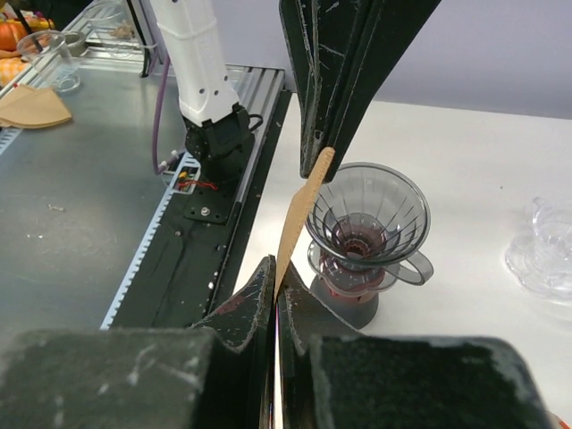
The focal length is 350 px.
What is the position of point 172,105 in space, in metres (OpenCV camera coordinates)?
(-0.232, -0.229, 0.709)

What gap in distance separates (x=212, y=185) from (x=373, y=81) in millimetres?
482

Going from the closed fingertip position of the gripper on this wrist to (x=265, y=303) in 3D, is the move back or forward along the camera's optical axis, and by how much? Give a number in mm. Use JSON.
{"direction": "back", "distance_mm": 54}

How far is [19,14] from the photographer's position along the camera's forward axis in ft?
4.621

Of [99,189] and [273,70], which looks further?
[273,70]

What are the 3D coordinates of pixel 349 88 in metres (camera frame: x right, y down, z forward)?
(0.021, -0.043, 0.117)

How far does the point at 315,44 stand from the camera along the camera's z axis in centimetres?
11.0

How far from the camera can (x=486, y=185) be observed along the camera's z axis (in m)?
0.566

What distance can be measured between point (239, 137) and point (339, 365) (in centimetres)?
49.3

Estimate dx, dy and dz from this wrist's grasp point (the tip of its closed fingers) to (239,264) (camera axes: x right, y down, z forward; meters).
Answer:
(-0.062, 0.047, 0.356)

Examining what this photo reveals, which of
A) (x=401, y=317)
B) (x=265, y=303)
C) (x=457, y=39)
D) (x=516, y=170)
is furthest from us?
(x=457, y=39)

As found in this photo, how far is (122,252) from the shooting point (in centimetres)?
51.6

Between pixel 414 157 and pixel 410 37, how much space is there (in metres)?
0.534

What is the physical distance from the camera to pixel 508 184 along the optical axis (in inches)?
22.27

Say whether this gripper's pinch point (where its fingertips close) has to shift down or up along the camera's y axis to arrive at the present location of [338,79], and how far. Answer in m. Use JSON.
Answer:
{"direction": "up", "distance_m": 0.066}

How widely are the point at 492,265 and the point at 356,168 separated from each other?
11.83 inches

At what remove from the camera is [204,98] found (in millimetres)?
428

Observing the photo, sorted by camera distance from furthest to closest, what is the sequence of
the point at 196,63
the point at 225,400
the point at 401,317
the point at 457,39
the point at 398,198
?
the point at 457,39 → the point at 401,317 → the point at 196,63 → the point at 398,198 → the point at 225,400

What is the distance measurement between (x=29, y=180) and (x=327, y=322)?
0.698m

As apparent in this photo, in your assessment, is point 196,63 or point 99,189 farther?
point 99,189

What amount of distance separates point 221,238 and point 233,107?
0.620ft

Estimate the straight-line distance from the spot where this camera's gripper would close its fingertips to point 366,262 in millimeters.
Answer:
138

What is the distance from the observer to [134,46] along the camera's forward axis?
0.829 meters

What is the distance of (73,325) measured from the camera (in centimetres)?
45.6

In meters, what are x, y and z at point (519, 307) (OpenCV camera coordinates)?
(0.305, 0.117, 0.452)

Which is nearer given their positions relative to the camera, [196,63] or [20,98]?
[196,63]

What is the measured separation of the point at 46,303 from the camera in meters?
0.474
